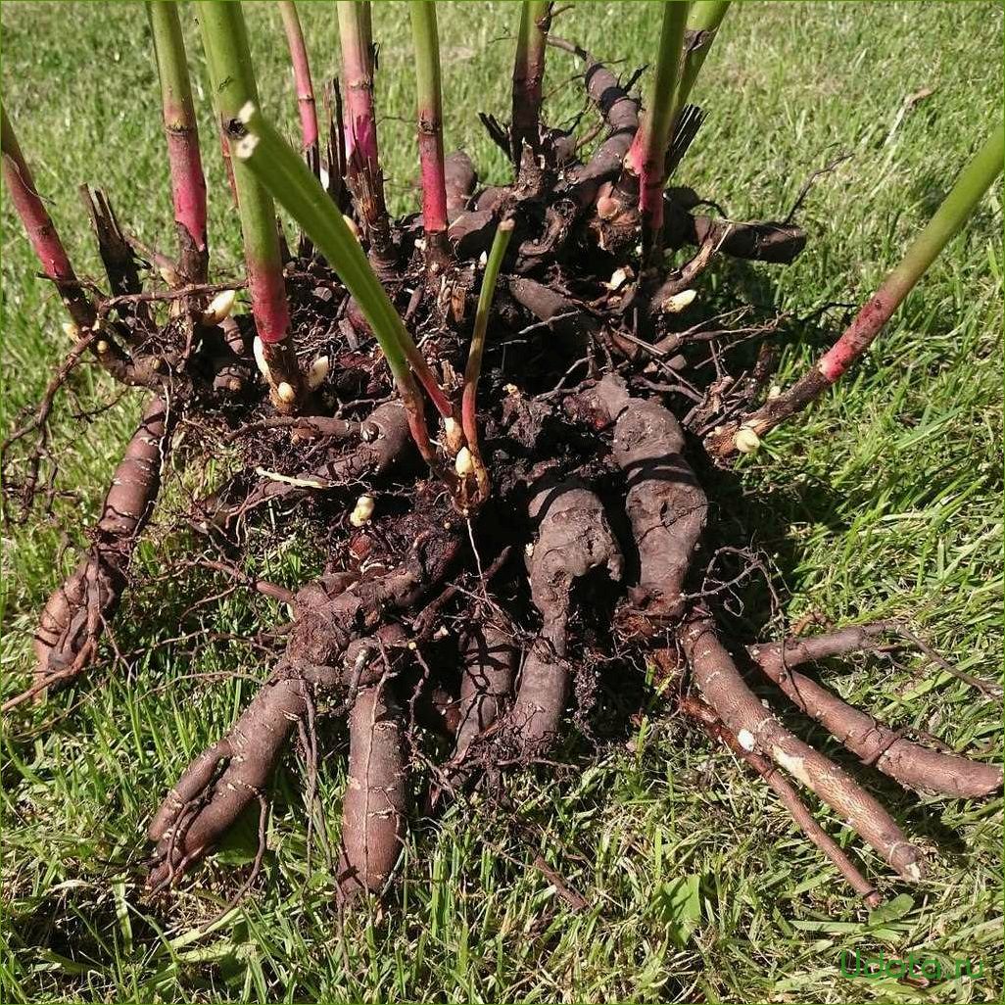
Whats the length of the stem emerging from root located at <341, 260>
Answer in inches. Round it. Looks like 4 in.
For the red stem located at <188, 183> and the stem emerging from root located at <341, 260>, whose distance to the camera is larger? The farther one is the red stem.
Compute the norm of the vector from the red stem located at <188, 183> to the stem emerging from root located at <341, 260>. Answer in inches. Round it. Around 8 in.
